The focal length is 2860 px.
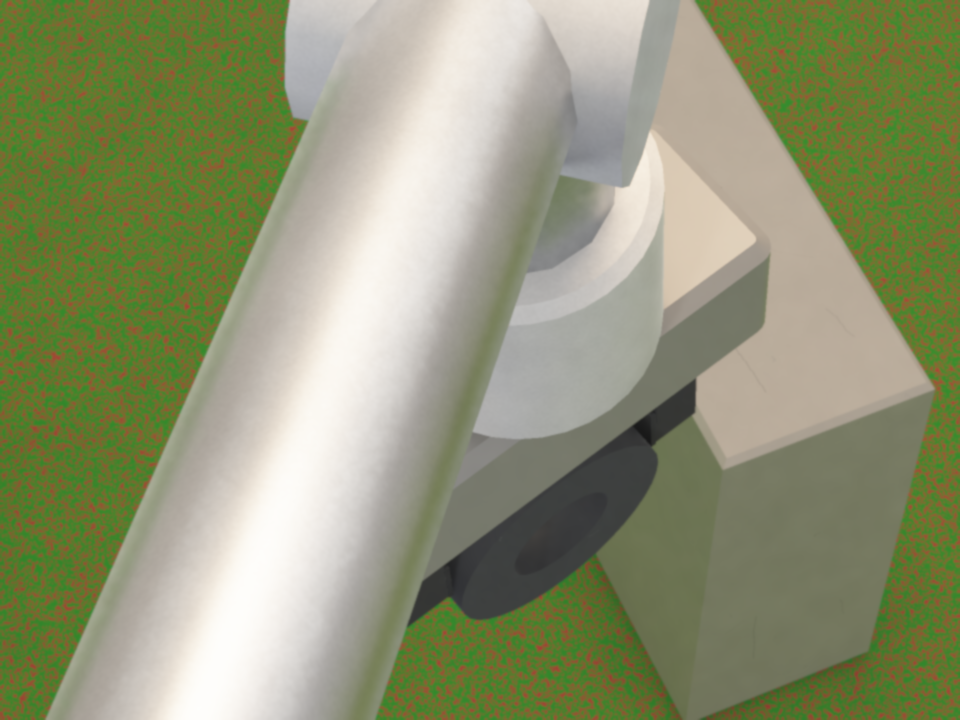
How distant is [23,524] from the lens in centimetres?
192.4

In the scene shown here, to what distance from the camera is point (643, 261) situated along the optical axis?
23.78 inches

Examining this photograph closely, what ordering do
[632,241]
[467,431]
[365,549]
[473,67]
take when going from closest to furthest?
[365,549] → [467,431] → [473,67] → [632,241]

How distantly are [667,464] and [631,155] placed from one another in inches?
44.89

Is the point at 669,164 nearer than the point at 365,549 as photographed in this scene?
No

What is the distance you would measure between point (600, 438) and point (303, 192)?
224mm

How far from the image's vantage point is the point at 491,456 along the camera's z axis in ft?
2.144

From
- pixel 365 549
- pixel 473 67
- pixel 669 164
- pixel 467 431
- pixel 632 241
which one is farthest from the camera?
pixel 669 164

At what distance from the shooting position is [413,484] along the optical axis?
0.443m

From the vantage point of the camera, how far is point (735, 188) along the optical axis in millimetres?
1675

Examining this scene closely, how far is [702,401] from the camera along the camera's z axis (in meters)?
1.594

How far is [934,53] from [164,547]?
1.790 m

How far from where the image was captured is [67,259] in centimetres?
204.3

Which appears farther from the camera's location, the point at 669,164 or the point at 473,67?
the point at 669,164

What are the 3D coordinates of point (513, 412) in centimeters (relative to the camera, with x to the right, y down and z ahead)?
(0.7, 1.2, 63.5)

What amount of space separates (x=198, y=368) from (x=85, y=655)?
1.584m

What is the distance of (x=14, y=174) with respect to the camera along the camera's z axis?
6.839 feet

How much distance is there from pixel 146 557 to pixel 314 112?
0.112 m

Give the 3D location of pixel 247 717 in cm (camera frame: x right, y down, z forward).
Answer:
(-3.3, 5.0, 40.0)

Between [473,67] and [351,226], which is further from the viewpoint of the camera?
[473,67]

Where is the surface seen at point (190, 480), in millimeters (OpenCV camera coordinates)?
(-44, 18, 432)

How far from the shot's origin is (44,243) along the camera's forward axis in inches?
80.75

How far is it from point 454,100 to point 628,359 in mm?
157
